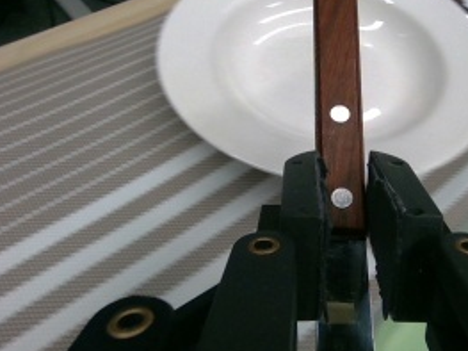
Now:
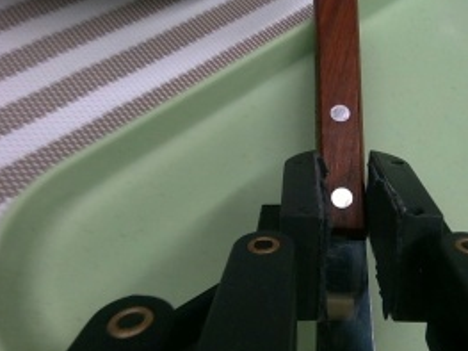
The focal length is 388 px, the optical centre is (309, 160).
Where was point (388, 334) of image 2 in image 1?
out of view
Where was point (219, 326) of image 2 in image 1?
on the gripper
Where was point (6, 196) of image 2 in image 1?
hidden
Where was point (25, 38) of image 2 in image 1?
hidden
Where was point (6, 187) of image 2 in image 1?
hidden
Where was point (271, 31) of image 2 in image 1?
[463, 197]
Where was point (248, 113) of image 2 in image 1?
out of view
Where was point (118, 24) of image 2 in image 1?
hidden
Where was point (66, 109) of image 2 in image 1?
hidden
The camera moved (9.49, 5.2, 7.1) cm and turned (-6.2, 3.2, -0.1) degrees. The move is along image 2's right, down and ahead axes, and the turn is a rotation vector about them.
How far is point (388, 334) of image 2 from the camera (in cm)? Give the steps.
Match in image 1: out of view, so can't triangulate
Depth ≈ 11.2 cm
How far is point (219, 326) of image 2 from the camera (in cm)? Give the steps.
Match in image 1: it moves with the camera, so can't triangulate
Depth ≈ 5.2 cm
